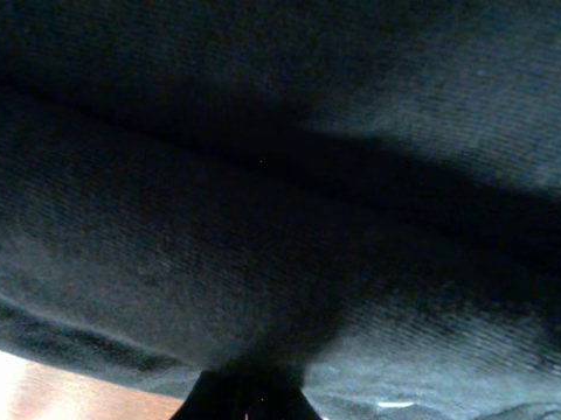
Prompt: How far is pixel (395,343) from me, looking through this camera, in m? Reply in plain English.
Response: Along the camera's viewing axis, pixel (395,343) is 0.059 m out.

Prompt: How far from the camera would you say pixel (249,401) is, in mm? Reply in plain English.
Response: Pixel (249,401) has a depth from the camera of 64 mm.

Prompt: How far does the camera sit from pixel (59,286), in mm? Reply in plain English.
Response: From the lens, pixel (59,286) is about 62 mm away.

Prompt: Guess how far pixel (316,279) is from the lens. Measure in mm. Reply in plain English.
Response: The range from the camera to pixel (316,279) is 58 mm.

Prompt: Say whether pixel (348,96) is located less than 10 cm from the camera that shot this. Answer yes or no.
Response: Yes.

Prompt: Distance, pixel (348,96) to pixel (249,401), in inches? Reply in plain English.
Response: The Euclidean distance from pixel (348,96) to pixel (249,401) measures 2.0 in.

